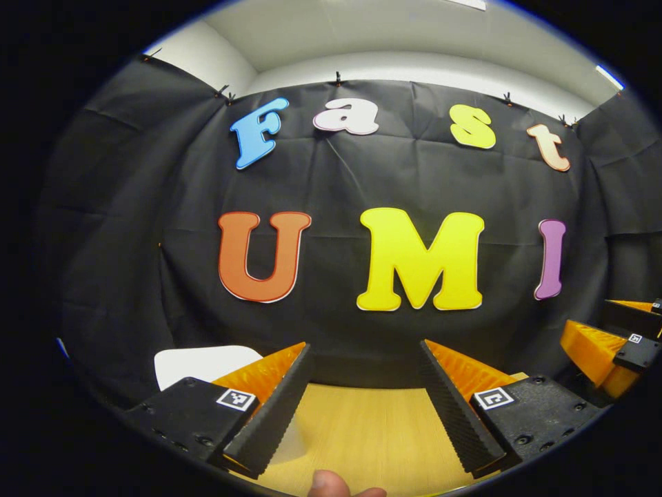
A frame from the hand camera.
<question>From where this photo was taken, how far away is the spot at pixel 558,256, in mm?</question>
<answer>Estimated at 425 mm.</answer>
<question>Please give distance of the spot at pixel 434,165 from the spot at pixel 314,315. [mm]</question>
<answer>roughly 595 mm</answer>
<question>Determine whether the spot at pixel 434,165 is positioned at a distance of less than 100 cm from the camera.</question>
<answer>Yep.</answer>
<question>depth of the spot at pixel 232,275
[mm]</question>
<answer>About 618 mm from the camera.</answer>
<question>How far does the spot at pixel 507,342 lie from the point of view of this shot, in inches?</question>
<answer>Maybe 18 in.</answer>
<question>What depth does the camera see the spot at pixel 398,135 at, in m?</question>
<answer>The camera is 0.58 m from the spot at pixel 398,135.</answer>
